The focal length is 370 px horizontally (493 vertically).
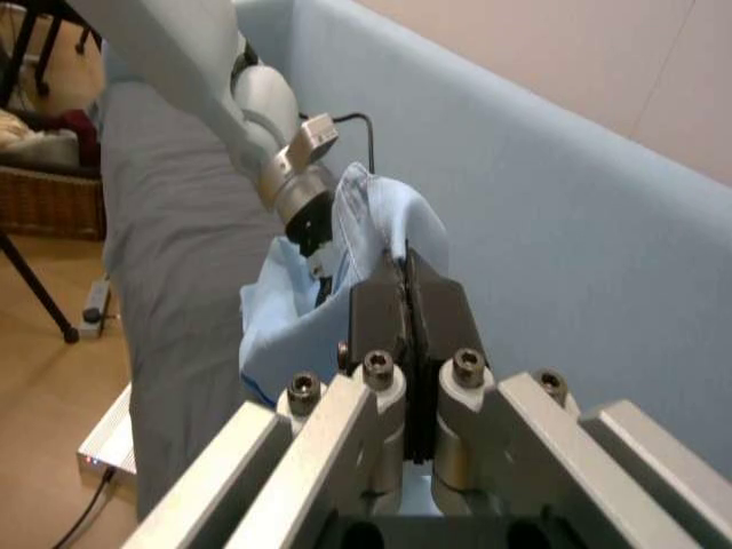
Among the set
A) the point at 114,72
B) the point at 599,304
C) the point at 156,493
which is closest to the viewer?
the point at 156,493

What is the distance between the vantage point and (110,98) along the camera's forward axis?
3.569ft

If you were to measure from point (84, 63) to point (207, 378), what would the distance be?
2.716 meters

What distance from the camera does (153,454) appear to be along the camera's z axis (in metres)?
0.440

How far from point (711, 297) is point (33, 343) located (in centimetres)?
145.4

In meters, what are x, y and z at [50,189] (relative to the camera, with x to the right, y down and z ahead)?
(-1.022, -0.217, 1.204)

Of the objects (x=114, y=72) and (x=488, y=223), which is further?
(x=114, y=72)

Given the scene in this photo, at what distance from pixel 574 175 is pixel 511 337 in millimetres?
250

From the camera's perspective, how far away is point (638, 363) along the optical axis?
555mm

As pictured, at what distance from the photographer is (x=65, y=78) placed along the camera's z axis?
2.186m

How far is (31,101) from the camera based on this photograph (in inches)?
75.83

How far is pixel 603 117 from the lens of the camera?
70.0cm

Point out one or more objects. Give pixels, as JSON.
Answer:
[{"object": "shirt", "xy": [378, 219]}]

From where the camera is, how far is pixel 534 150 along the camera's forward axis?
0.691 meters

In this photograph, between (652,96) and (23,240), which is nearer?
(652,96)

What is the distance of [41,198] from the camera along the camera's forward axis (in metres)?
1.208

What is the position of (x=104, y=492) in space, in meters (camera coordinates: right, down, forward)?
(-0.564, 0.352, 0.803)

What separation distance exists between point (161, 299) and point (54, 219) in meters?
1.002
